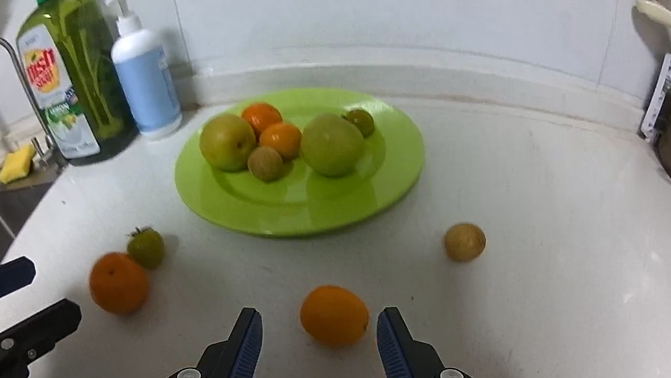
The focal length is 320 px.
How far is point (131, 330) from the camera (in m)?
0.18
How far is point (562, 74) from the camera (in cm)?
31.3
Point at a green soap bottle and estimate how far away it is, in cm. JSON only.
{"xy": [81, 76], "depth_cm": 25.1}
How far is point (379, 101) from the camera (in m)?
0.32
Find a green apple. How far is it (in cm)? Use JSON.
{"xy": [226, 139], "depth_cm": 24.7}
